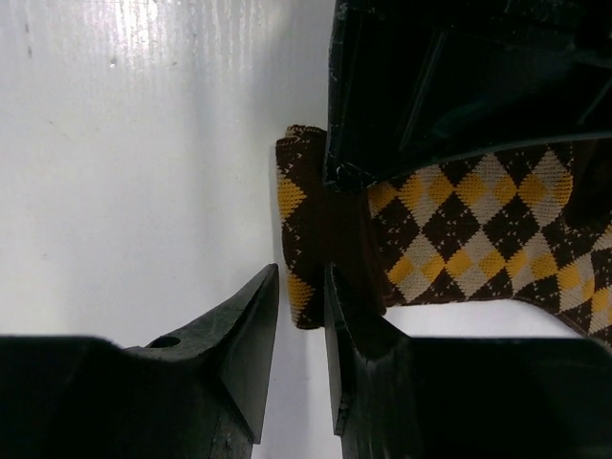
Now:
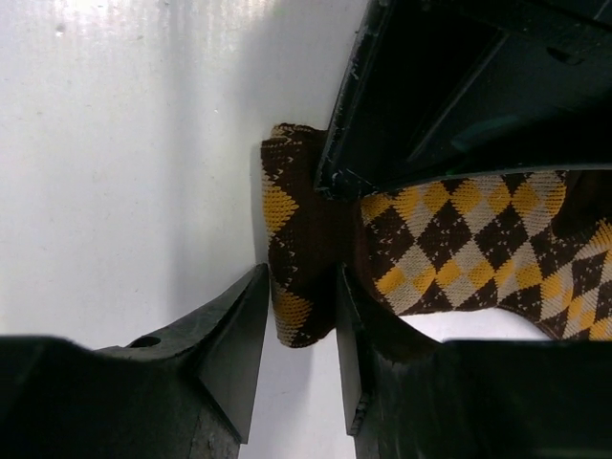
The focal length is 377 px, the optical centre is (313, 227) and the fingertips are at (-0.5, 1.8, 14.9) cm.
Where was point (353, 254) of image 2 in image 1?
[360, 243]
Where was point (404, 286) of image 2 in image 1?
[413, 274]
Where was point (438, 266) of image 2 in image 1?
[446, 255]
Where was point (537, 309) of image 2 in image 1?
[556, 300]
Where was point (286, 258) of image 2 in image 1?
[293, 241]
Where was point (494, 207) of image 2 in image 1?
[500, 198]
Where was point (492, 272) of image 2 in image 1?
[504, 261]
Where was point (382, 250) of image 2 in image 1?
[391, 239]
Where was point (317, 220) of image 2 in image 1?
[325, 209]
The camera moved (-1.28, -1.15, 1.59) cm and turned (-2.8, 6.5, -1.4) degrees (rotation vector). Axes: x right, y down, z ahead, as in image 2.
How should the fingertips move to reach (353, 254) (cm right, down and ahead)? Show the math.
Same point in image 1: (360, 243)
Lens distortion: small
With the camera's turn undone = (360, 243) rotated by (2.8, -6.5, 1.4) degrees = (317, 225)
Shift in x = 317 - 353 = -36 px
Pixels from centre = 317 - 313 = 4 px
Depth = (focal length * move right - pixels from centre * move ahead) / shift = (377 * (-1.28) - 4 * 1.59) / (-36) = (-482.56 - 6.36) / (-36) = -488.92 / (-36) = 13.6 cm
Right of the camera = (x - centre x) * depth / focal length = (353 - 313) * 13.6 / 377 = 1.4 cm
Down from the camera = (y - centre y) * depth / focal length = (254 - 227) * 13.6 / 377 = 1.0 cm
Offset = (right, down, depth) - fingertips = (1.4, 1.0, 13.6) - (-0.5, 1.8, 14.9) = (1.9, -0.8, -1.3) cm
Between the fingers? maybe
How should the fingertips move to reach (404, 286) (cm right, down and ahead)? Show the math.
Same point in image 1: (413, 274)
Lens distortion: small
With the camera's turn undone = (413, 274) rotated by (2.8, -6.5, 1.4) degrees = (367, 256)
Shift in x = 367 - 404 = -37 px
Pixels from centre = 367 - 313 = 54 px
Depth = (focal length * move right - pixels from centre * move ahead) / shift = (377 * (-1.28) - 54 * 1.59) / (-37) = (-482.56 - 85.86) / (-37) = -568.42 / (-37) = 15.4 cm
Right of the camera = (x - centre x) * depth / focal length = (404 - 313) * 15.4 / 377 = 3.7 cm
Down from the camera = (y - centre y) * depth / focal length = (286 - 227) * 15.4 / 377 = 2.4 cm
Offset = (right, down, depth) - fingertips = (3.7, 2.4, 15.4) - (-0.5, 1.8, 14.9) = (4.2, 0.6, 0.5) cm
Between the fingers? maybe
